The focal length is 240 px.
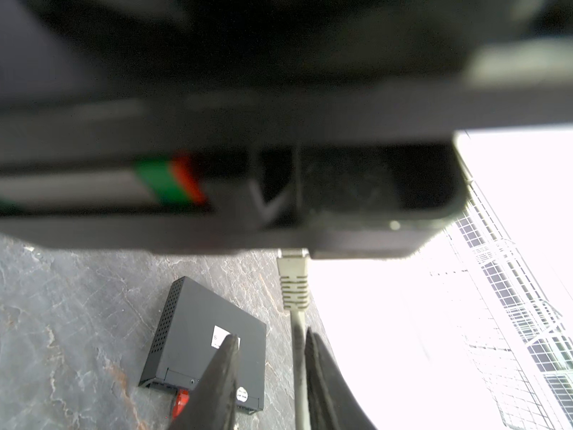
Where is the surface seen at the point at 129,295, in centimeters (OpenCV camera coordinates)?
(-16.6, 7.9, 24.6)

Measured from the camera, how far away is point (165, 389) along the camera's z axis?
0.795ft

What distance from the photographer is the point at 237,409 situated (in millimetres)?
306

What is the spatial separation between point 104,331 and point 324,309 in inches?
20.02

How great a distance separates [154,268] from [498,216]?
59.5cm

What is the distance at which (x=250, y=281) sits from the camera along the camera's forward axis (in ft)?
1.408

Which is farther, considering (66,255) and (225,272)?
(225,272)

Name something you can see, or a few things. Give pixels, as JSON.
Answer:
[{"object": "cable", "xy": [299, 357]}]

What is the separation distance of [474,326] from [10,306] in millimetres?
548

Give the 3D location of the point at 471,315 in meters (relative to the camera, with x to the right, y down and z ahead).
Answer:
(0.279, 0.143, 0.393)

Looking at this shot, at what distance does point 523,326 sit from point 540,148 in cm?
30.4

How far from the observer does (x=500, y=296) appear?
1.579 feet

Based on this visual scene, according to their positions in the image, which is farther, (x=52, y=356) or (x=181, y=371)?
(x=181, y=371)

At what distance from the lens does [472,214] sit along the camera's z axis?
49.8 cm

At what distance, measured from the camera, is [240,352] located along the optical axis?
31.2cm

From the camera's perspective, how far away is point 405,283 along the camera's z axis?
57.1 cm

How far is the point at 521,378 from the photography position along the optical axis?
355 mm

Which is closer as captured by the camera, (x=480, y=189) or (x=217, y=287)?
(x=217, y=287)
